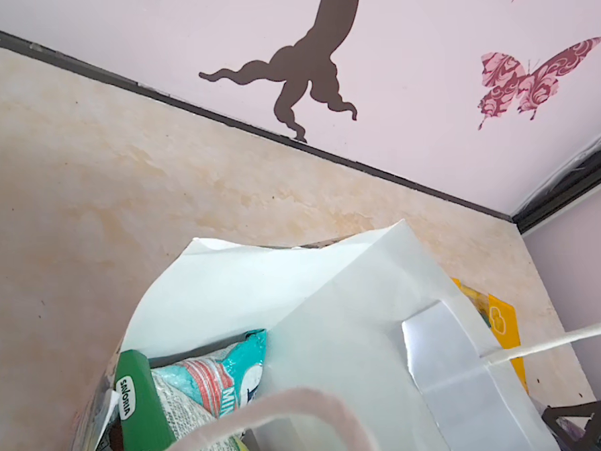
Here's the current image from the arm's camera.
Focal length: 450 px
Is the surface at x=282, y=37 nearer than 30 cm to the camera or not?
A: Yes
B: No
B
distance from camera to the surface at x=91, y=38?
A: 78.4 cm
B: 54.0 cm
B
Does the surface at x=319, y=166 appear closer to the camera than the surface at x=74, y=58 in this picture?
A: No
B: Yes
A
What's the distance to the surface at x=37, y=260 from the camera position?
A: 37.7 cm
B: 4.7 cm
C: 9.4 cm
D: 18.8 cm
A
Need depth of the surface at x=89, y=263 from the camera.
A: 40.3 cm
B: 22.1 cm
A
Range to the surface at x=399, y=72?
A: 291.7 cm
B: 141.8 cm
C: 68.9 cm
C
